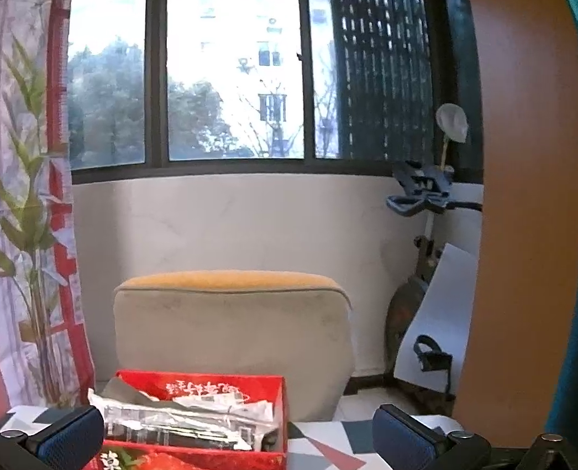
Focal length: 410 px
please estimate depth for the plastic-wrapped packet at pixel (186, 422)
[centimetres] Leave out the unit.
51.6

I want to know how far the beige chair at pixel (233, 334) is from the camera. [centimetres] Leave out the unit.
66.8

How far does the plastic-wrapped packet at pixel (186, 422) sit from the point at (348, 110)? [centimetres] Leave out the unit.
186.5

